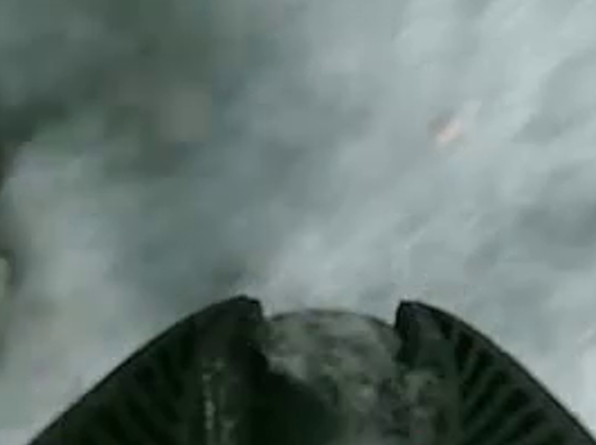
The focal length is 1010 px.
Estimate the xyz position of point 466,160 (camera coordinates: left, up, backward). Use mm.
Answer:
(-24, 9, -142)

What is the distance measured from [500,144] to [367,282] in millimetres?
28

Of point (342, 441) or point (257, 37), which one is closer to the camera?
point (342, 441)

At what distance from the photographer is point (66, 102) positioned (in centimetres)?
14.5

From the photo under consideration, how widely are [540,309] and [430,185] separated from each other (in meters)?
0.025

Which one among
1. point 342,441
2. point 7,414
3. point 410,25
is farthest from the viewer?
point 7,414

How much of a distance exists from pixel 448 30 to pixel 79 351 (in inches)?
2.89

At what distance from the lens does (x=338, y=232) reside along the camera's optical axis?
0.147m

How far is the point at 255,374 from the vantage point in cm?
11.2

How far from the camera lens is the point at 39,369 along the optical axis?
160 mm

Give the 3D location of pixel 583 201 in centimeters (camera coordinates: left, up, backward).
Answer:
(-4.1, 0.3, -14.2)

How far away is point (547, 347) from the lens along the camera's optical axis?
0.489ft

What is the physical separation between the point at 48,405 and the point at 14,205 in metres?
0.032

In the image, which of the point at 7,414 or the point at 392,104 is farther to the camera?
the point at 7,414

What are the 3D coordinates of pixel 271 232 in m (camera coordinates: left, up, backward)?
(0.004, -0.001, -0.149)

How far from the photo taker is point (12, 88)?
0.145 m

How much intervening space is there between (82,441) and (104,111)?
6.0 centimetres

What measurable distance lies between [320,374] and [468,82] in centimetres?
5.0

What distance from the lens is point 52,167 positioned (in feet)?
0.488

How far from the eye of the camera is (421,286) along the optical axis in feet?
0.487

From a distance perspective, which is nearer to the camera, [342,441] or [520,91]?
[342,441]

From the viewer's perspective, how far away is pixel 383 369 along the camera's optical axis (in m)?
0.111

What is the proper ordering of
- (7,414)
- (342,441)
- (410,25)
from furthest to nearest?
(7,414), (410,25), (342,441)
